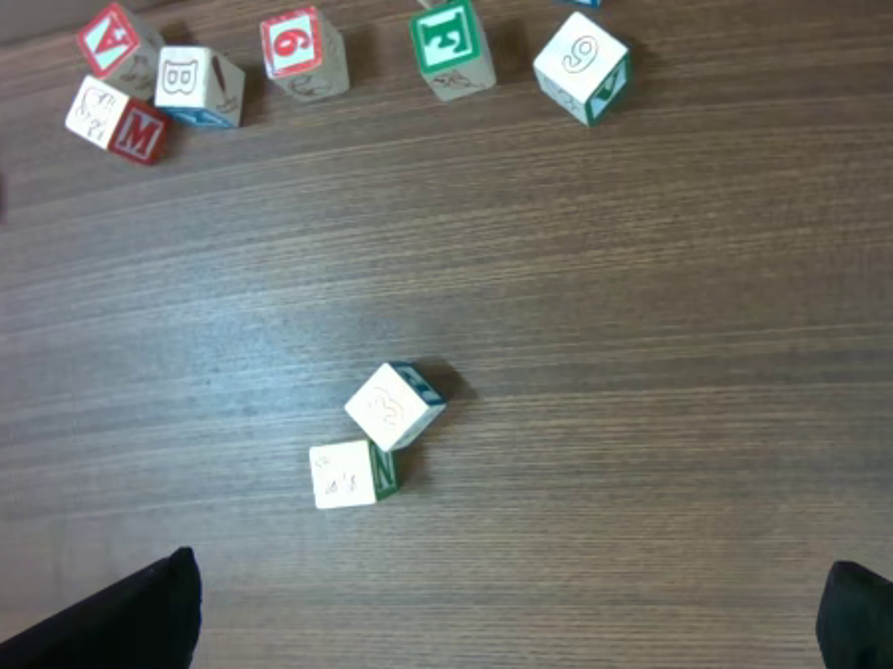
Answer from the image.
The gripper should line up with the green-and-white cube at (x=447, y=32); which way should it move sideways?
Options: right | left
left
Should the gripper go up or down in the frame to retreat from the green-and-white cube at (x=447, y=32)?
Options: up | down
down
